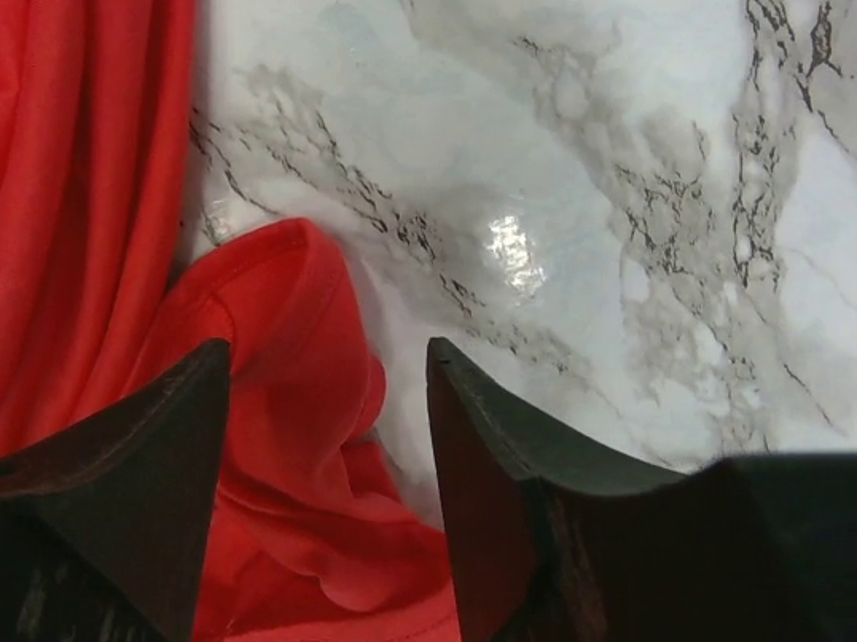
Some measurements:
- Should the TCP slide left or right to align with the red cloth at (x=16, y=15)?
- Left
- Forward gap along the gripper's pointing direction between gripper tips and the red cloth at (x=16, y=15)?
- 54 millimeters
